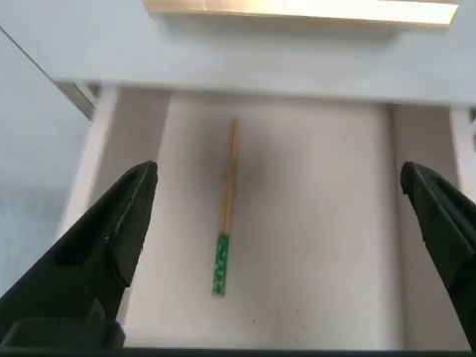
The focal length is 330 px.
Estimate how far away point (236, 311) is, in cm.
36.6
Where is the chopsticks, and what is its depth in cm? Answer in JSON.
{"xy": [226, 215], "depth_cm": 39.2}
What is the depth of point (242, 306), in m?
0.37
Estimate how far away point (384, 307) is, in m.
0.36
